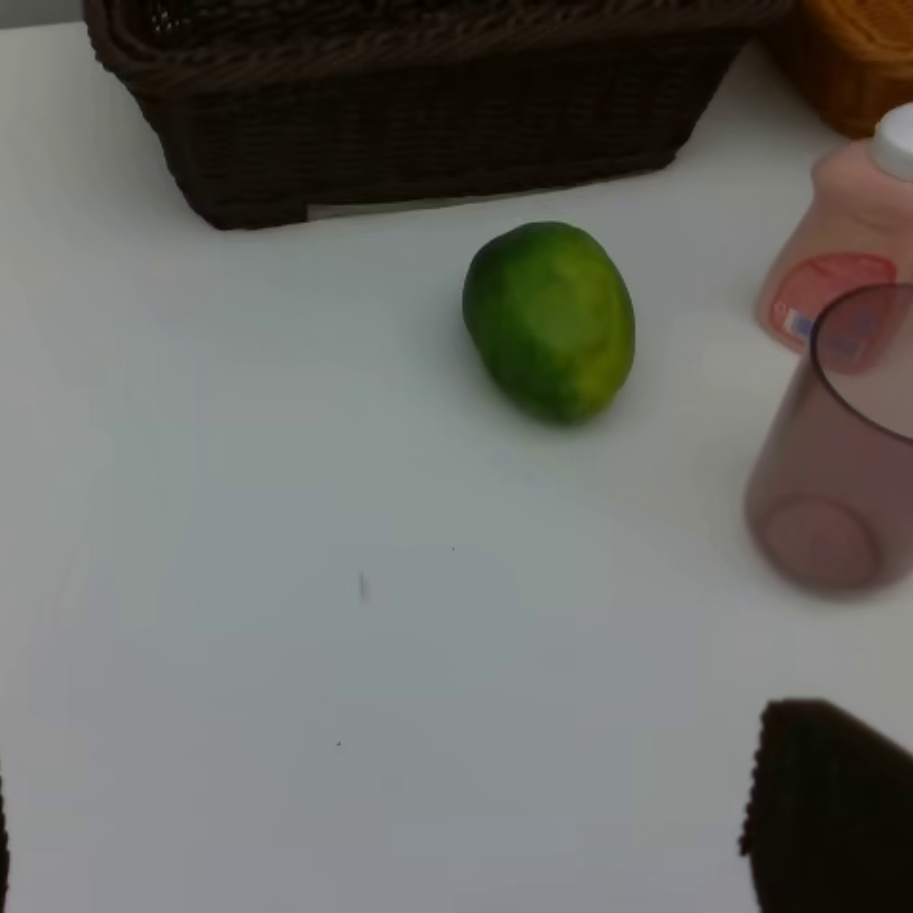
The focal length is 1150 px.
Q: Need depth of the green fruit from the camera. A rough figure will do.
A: Its depth is about 439 millimetres.
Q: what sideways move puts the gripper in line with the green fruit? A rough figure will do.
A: Roughly 78 millimetres to the right for the green fruit.
